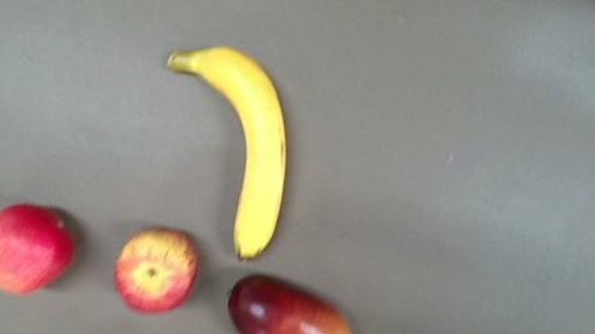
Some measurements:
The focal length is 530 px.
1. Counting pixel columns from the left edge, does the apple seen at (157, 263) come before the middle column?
Yes.
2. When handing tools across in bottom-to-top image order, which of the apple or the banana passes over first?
The apple.
